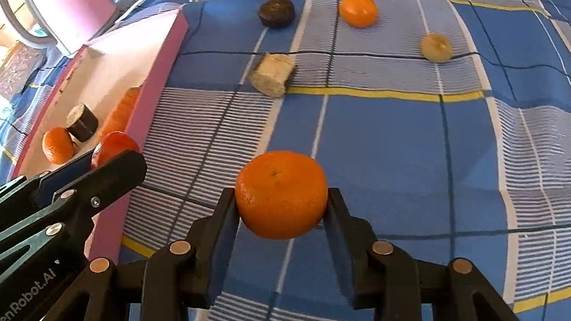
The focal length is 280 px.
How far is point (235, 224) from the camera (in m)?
0.106
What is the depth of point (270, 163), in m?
0.111
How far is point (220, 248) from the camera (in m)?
0.082
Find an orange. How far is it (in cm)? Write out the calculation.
Pixel: (282, 189)
Edge pixels: (235, 194), (327, 194)
Apparent size = 327 - 235 = 92 px
True size ≈ 3.6 cm
Depth = focal length × true size / apparent size = 280 × 3.6 / 92 = 11.0 cm
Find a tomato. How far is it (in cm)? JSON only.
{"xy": [115, 143], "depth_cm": 12.6}
